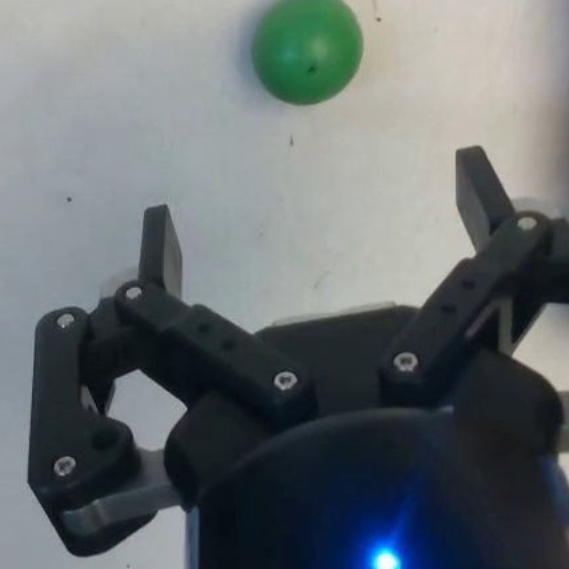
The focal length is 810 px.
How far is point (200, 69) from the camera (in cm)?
35.7
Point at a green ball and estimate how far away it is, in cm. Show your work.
Pixel: (308, 39)
Endpoints: (267, 88), (348, 7)
Size in pixels = sqrt((348 - 267)**2 + (88 - 7)**2) = 115 px
Physical size ~ 4.2 cm
Depth = focal length * physical size / size in pixels = 810 * 4.2 / 115 = 29.6 cm
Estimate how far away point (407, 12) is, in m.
0.34
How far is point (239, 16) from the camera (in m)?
0.34
